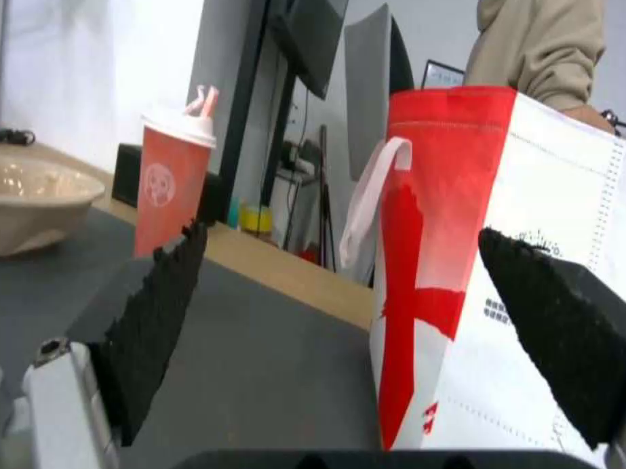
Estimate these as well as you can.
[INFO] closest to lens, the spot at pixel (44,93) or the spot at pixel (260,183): the spot at pixel (44,93)
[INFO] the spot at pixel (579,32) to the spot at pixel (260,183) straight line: 44.2 inches
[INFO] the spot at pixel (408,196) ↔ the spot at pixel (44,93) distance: 40.4 inches
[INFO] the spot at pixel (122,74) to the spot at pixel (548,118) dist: 36.6 inches
